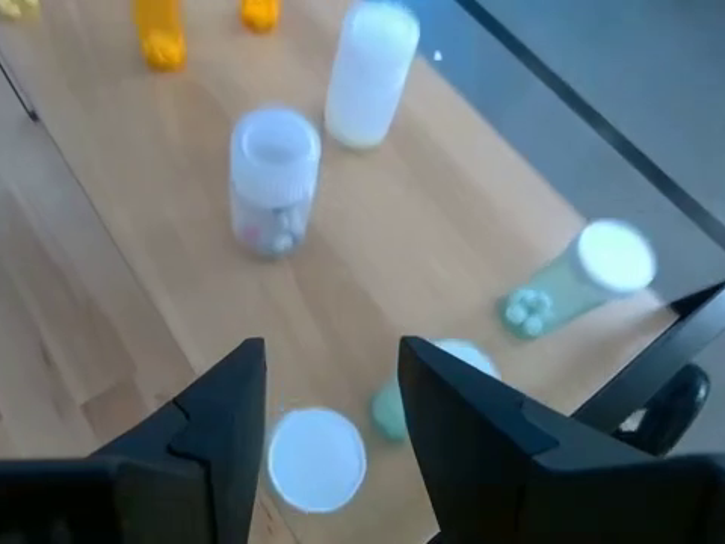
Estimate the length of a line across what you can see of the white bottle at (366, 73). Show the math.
Physical size ~ 3.2 cm
Opposite edges: (334, 66), (405, 82)
Apparent size = sqrt((405 - 334)**2 + (82 - 66)**2) = 73 px
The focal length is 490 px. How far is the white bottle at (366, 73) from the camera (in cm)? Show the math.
Distance = focal length * physical size / apparent size = 490 * 3.2 / 73 = 21.5 cm
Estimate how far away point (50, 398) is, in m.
0.328
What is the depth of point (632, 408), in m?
0.171
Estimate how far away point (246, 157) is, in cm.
17.2
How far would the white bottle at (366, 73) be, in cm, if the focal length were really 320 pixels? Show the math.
Distance = focal length * physical size / apparent size = 320 * 3.2 / 73 = 14.0 cm
